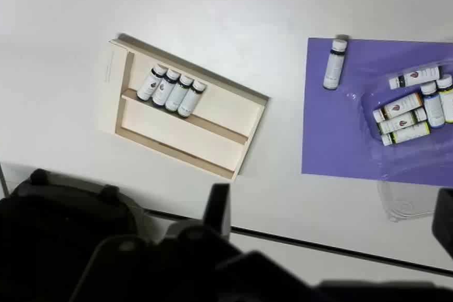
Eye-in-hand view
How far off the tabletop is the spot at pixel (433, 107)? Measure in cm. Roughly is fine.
3 centimetres
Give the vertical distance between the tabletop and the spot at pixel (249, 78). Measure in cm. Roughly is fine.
0 centimetres
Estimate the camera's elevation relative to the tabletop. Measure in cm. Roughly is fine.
63 centimetres
